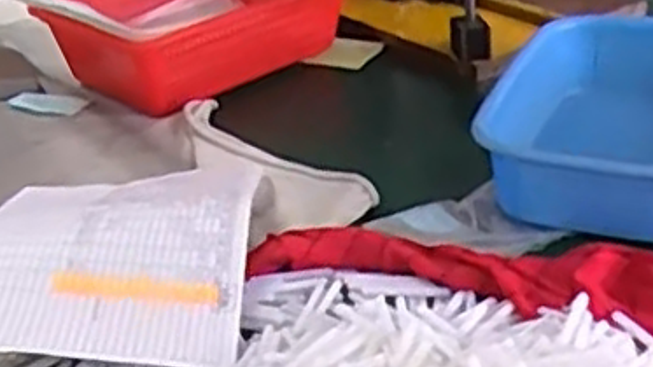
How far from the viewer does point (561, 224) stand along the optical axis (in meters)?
0.766

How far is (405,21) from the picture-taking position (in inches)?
46.17

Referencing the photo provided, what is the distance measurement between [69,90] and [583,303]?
615mm

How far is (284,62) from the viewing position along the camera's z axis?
41.52 inches

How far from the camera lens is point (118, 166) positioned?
89.2cm

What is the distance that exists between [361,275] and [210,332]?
12.2 centimetres

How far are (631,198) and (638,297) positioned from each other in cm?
8.8

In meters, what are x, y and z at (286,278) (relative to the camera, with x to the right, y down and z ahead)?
(-0.028, 0.066, 0.714)

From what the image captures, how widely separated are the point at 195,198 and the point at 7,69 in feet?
1.290

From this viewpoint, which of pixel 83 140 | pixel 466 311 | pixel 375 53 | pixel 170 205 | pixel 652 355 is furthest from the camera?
pixel 375 53

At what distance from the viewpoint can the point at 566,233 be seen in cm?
76.4

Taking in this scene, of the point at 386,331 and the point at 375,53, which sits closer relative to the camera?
the point at 386,331

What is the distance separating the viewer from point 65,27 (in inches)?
37.88

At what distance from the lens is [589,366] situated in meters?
0.569

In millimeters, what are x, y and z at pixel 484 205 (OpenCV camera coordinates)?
(121, 17, 807)

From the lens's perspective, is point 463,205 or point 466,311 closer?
point 466,311

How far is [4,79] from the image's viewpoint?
3.382 ft

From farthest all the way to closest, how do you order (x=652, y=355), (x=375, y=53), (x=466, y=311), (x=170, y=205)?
(x=375, y=53), (x=170, y=205), (x=466, y=311), (x=652, y=355)

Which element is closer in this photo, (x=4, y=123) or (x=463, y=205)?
(x=463, y=205)

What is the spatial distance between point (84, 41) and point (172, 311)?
0.417 meters

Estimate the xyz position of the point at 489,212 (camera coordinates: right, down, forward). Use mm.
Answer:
(123, 22, 798)

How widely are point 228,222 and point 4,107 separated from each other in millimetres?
405

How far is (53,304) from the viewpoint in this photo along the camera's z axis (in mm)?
653
